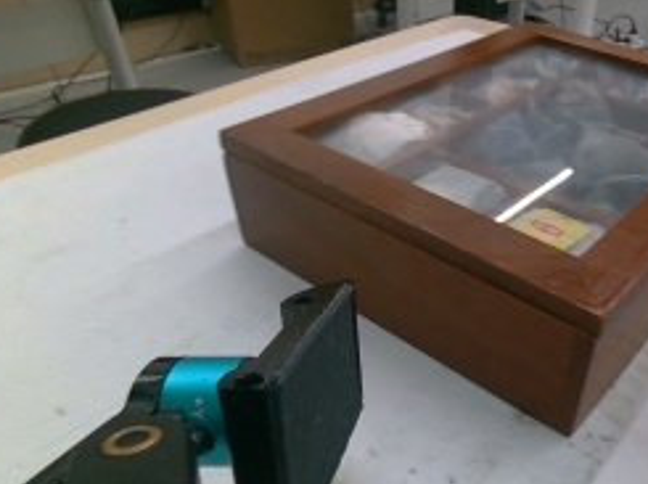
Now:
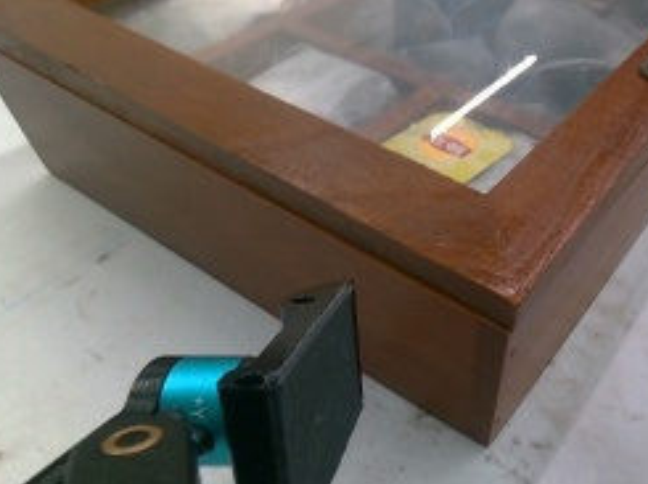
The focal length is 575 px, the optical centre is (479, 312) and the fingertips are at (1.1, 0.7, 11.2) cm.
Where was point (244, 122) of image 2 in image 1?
[419, 209]
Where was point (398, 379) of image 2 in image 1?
[506, 387]
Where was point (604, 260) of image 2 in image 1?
out of view
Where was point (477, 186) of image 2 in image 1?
[572, 252]
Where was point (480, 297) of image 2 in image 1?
[579, 316]
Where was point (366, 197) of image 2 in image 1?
[502, 255]
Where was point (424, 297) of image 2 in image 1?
[540, 320]
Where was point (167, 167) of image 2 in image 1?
[358, 237]
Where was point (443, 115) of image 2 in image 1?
[541, 209]
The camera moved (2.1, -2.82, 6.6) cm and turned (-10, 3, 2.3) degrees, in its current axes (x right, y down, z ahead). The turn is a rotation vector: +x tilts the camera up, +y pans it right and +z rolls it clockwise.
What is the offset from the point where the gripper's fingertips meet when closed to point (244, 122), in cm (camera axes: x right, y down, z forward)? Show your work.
In image 1: (419, 209)
Lens distortion: small
Corrected for the turn = (419, 209) rotated by (10, -3, -2.3) degrees = (378, 103)
Parallax in x = 378 − 244 = 134 px
Pixels from centre = 378 − 479 = -101 px
Depth = (focal length × move right − pixels from centre × move ahead) / parallax = (575 × 2.1 − (-101) × 6.6) / 134 = (1207.5 − (-666.6)) / 134 = 1874.1 / 134 = 14.0 cm
Right of the camera = (x − centre x) × depth / focal length = (244 − 479) × 14.0 / 575 = -5.7 cm
Down from the camera = (y − centre y) × depth / focal length = (122 − 312) × 14.0 / 575 = -4.6 cm
From the fingertips = (right, down, depth) − fingertips = (-5.7, -4.6, 14.0) − (1.1, 0.7, 11.2) = (-6.8, -5.3, 2.8) cm
Would the fingertips close on that exact spot? no
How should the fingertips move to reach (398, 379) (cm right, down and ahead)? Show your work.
In image 1: (506, 387)
Lens distortion: small
Corrected for the turn = (506, 387) rotated by (10, -3, -2.3) degrees = (477, 286)
Parallax in y = 286 − 379 = -93 px
Pixels from centre = 286 − 312 = -26 px
Depth = (focal length × move down − pixels from centre × move ahead) / parallax = (575 × (-2.82) − (-26) × 6.6) / (-93) = (-1621.5 − (-171.6)) / (-93) = -1449.9 / (-93) = 15.6 cm
Right of the camera = (x − centre x) × depth / focal length = (398 − 479) × 15.6 / 575 = -2.2 cm
Down from the camera = (y − centre y) × depth / focal length = (379 − 312) × 15.6 / 575 = 1.8 cm
From the fingertips = (right, down, depth) − fingertips = (-2.2, 1.8, 15.6) − (1.1, 0.7, 11.2) = (-3.3, 1.1, 4.4) cm
Would the fingertips close on that exact spot? no
